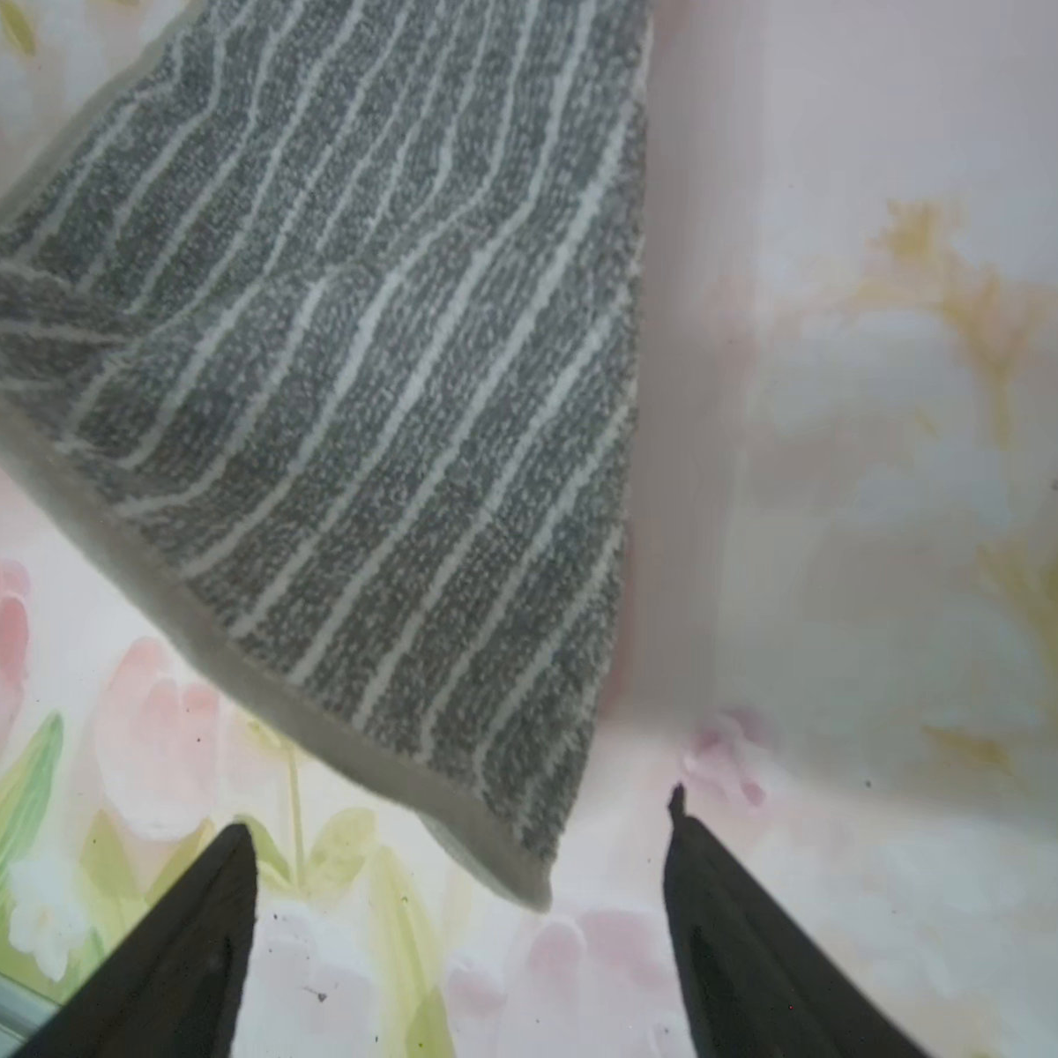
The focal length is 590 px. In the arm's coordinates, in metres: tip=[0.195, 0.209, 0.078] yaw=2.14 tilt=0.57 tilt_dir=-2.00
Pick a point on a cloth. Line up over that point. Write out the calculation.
Cloth: at (279, 328)
Where the gripper would land: (543, 725)
Gap right in the image ≈ -0.067 m
Gap up in the image ≈ 0.101 m
Image right, in the arm's axes = (cos(yaw), sin(yaw)) = (cos(2.14), sin(2.14)) = (-0.539, 0.842)
Image up, in the arm's axes = (-sin(yaw), cos(yaw)) = (-0.842, -0.539)
Move = gap right * image right + gap up * image up = -0.067 * (-0.539, 0.842) + 0.101 * (-0.842, -0.539) = (-0.049, -0.111) m
New position = tip + move = (0.195, 0.209) + (-0.049, -0.111) = (0.146, 0.098) m
Distance to move = sqrt((-0.049)^2 + (-0.111)^2) = 0.121 m
Lined up to begin with (within 0.02 m)? 0.121 >= 0.02, so no
